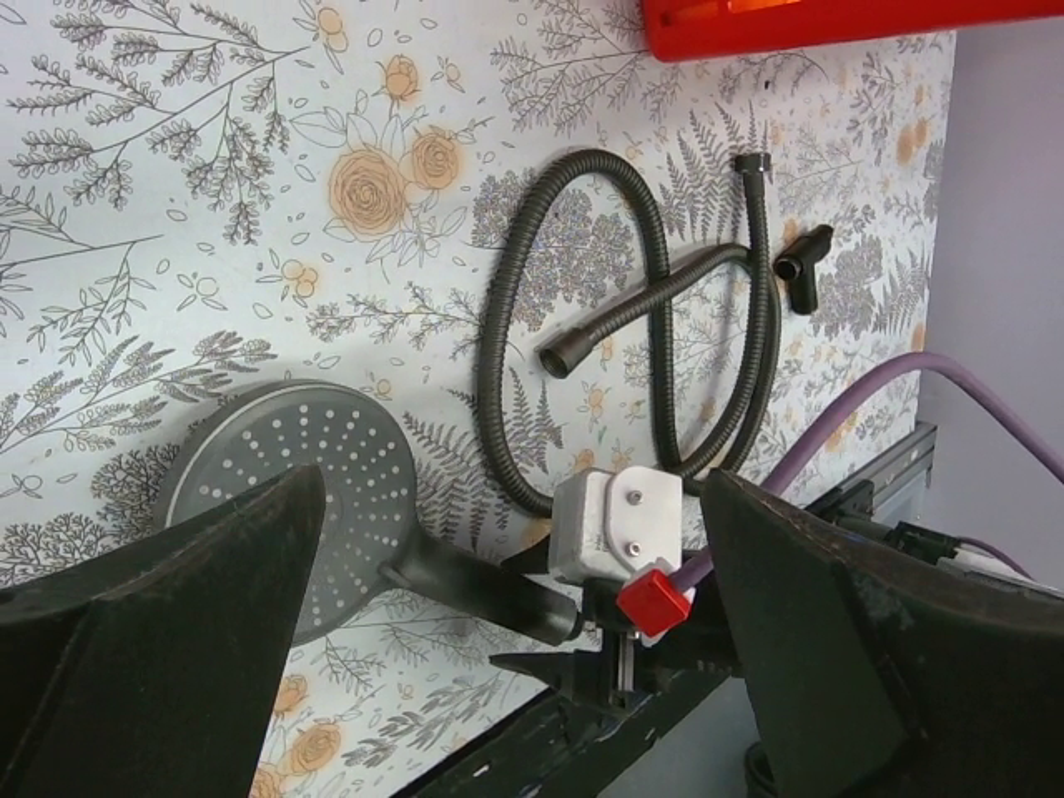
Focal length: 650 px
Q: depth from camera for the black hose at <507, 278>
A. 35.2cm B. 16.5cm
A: A
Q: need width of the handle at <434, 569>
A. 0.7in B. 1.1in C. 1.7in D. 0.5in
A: B
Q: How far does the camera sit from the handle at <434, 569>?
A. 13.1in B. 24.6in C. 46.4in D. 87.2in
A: A
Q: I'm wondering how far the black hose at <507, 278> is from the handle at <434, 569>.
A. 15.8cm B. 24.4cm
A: A
